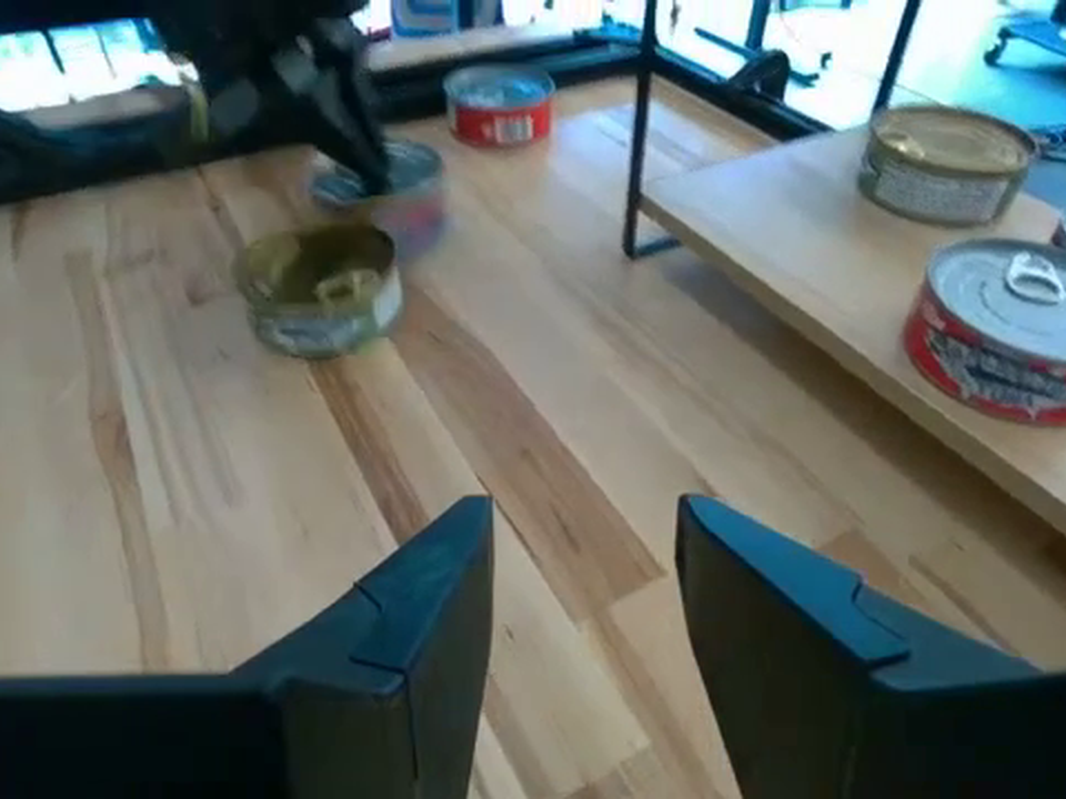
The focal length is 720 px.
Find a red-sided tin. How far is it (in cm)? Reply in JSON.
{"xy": [500, 96], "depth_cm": 55.3}
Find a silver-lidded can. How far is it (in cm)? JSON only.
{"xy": [949, 156], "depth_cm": 38.0}
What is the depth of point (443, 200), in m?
0.496
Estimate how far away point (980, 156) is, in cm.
38.1
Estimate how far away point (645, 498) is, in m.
0.311
